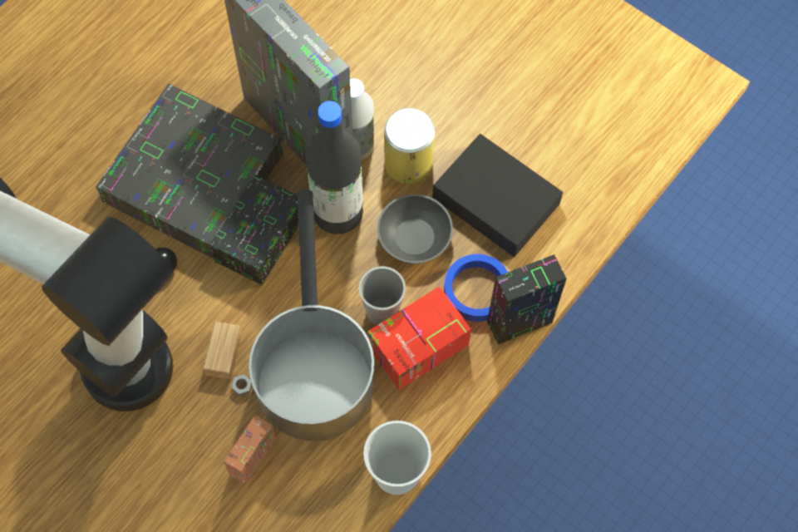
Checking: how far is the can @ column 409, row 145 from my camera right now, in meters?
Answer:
1.90 metres
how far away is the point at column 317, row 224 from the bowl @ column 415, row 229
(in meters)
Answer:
0.15 metres
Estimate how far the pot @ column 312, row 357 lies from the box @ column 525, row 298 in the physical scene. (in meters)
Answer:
0.33 metres
